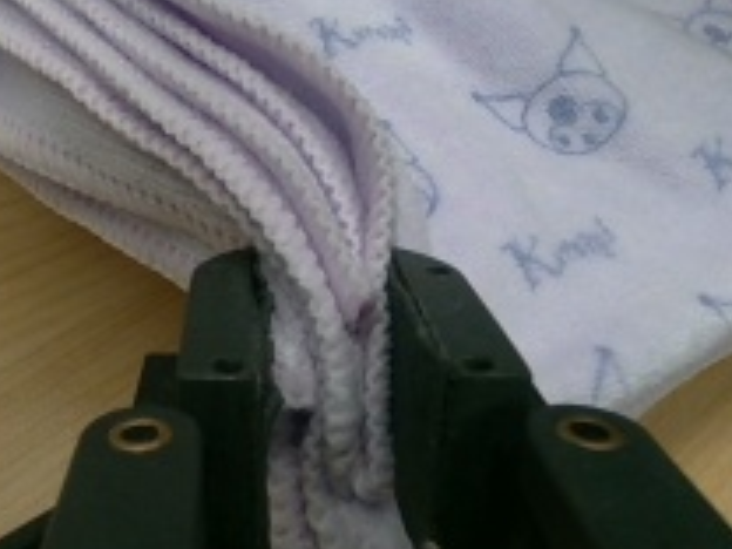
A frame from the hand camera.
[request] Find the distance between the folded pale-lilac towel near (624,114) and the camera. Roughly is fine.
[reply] 18 cm
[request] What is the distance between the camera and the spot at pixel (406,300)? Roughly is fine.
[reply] 9 cm
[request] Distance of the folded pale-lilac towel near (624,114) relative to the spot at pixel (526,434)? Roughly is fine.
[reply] 12 cm
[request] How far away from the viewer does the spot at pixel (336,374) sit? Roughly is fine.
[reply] 9 cm
